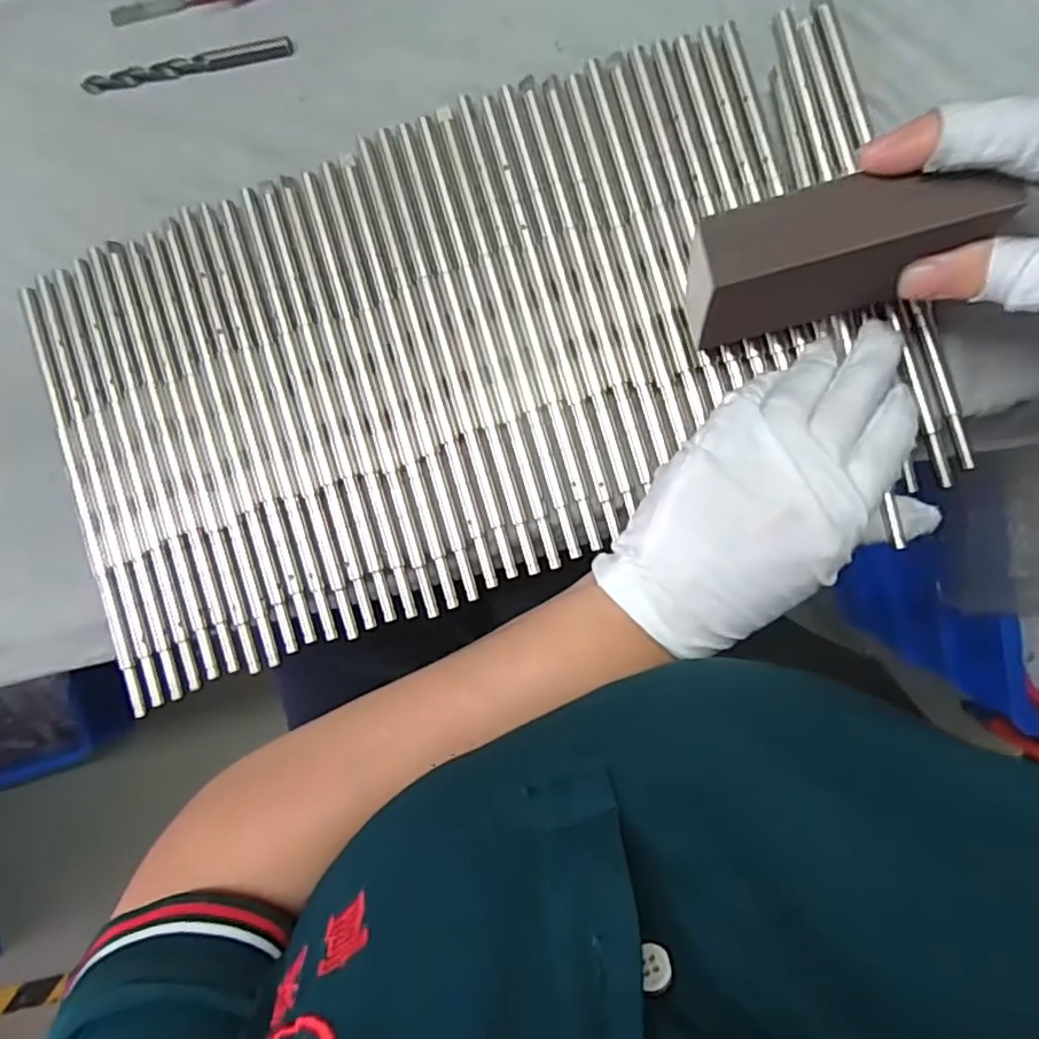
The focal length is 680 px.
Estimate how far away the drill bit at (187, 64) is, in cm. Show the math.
Edges: (81, 87), (295, 45)
Actual size ≈ 10.5 cm
Size in pixels = √((295 - 81)² + (87 - 45)²) = 218 px
Distance from the camera = focal length × actual size / size in pixels = 680 × 10.5 / 218 = 32.8 cm
